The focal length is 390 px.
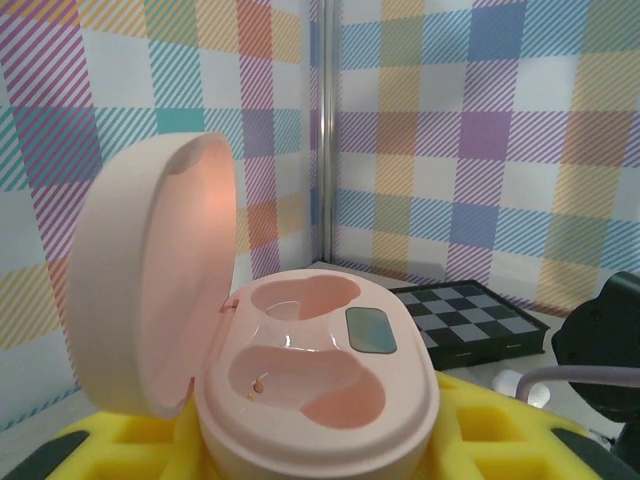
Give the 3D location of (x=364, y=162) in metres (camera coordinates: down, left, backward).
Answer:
(-0.179, -0.114, -0.891)

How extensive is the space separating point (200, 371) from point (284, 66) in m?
0.79

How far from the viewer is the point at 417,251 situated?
87.4 centimetres

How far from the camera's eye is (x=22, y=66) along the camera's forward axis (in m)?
0.42

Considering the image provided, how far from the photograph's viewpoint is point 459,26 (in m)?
0.72

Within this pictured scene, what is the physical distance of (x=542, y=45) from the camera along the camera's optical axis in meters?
0.66

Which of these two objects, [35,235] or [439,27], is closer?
[35,235]

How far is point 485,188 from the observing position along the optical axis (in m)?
0.76

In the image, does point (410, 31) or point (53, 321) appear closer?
point (53, 321)

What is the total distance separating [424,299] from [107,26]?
1.936 feet

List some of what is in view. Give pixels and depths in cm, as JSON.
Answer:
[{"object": "pink charging case", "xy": [320, 371], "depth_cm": 6.7}]

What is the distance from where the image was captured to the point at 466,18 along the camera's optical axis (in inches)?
27.83

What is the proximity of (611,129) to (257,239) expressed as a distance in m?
0.64

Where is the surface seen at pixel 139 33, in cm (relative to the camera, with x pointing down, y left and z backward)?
(-27.5, 23.1, -51.4)

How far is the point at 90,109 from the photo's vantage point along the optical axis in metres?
0.48

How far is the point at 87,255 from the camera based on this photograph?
1.79 inches

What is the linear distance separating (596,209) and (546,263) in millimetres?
126

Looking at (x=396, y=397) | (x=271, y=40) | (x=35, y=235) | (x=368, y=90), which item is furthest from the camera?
(x=368, y=90)
